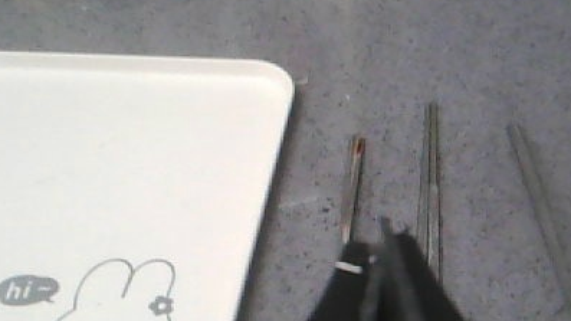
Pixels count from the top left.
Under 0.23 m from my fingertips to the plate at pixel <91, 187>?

no

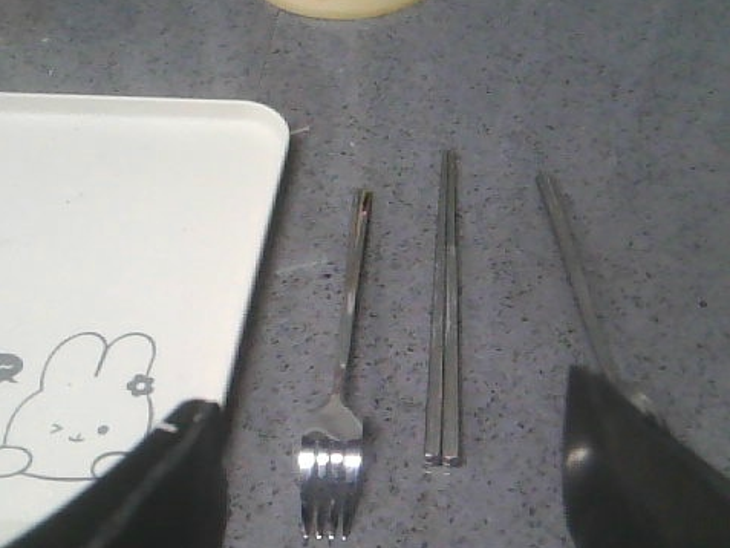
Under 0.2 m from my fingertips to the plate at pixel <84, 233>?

no

